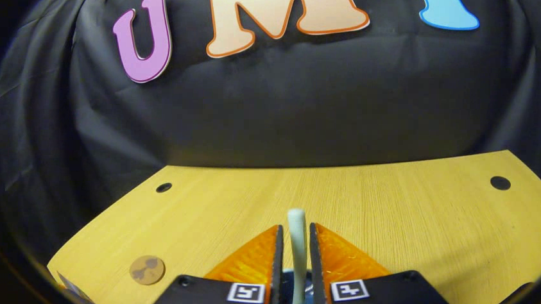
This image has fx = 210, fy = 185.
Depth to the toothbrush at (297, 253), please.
0.130 meters
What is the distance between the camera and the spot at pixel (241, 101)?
0.459 meters
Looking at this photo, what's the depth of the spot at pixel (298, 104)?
0.421 meters
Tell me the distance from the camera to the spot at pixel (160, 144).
0.606 meters
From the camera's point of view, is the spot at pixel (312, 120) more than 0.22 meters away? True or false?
true
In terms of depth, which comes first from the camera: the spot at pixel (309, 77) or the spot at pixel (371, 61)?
the spot at pixel (371, 61)
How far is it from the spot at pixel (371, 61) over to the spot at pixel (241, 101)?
0.301 meters
